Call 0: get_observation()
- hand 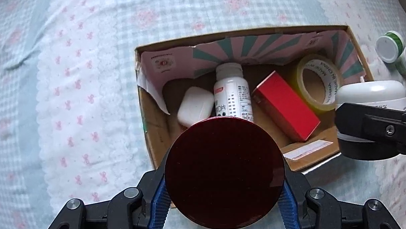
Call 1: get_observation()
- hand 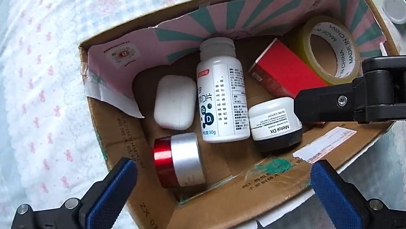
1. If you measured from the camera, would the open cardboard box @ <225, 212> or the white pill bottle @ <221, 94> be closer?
The open cardboard box is nearer.
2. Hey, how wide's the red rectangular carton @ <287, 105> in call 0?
Looks like 2.0 in.
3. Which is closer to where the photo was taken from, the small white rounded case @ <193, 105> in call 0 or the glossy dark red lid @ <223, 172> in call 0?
The glossy dark red lid is closer to the camera.
